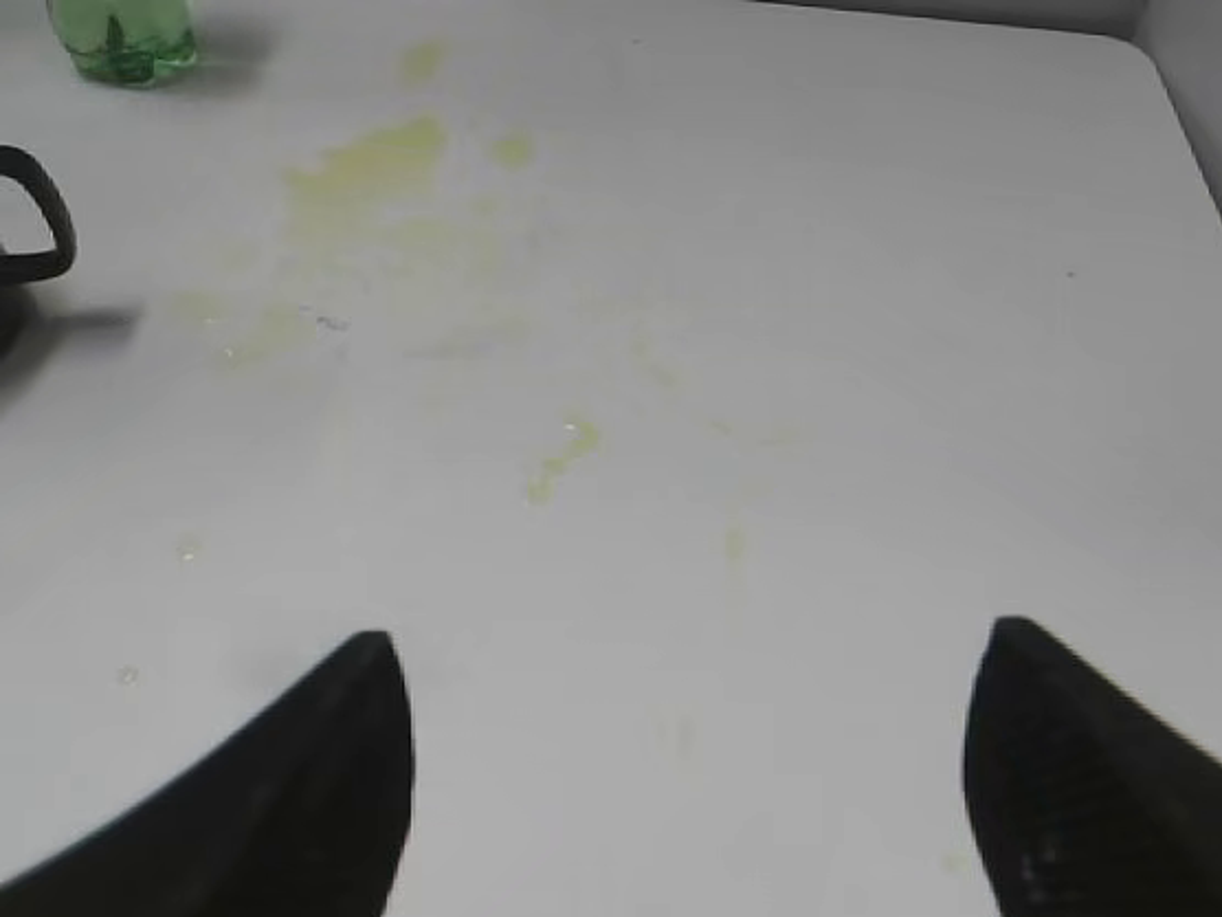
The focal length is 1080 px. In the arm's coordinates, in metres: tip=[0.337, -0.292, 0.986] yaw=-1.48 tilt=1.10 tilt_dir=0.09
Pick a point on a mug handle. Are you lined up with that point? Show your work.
Mug handle: at (16, 264)
Spot straight below the gripper: below the picture
Offset right in the picture ≈ -0.241 m
Offset up in the picture ≈ 0.258 m
Picture right, in the arm's axes = (cos(yaw), sin(yaw)) = (cos(-1.48), sin(-1.48)) = (0.091, -0.996)
Picture up, in the arm's axes = (-sin(yaw), cos(yaw)) = (0.996, 0.091)
Move = offset right · picture right + offset up · picture up = -0.241 · (0.091, -0.996) + 0.258 · (0.996, 0.091) = (0.235, 0.264) m
New position = tip + move = (0.337, -0.292) + (0.235, 0.264) = (0.572, -0.028) m
Distance to move = √(0.235² + 0.264²) = 0.353 m
Lined up (within 0.02 m)? 0.353 ≥ 0.02, so no
